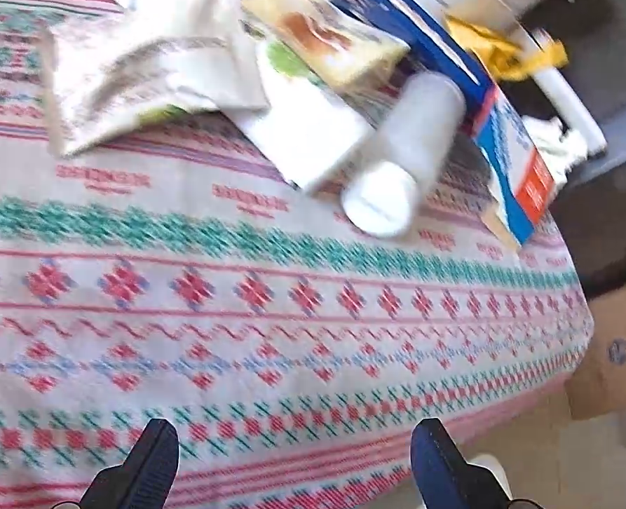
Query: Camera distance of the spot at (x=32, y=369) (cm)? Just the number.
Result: 11.8
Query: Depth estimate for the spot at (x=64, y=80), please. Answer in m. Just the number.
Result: 0.162
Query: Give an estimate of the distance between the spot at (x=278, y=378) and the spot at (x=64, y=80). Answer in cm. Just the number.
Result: 16.4
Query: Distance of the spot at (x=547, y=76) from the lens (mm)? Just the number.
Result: 433
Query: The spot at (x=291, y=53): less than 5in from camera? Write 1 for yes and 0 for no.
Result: 0
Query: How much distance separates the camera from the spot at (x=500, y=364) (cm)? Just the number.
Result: 28.4
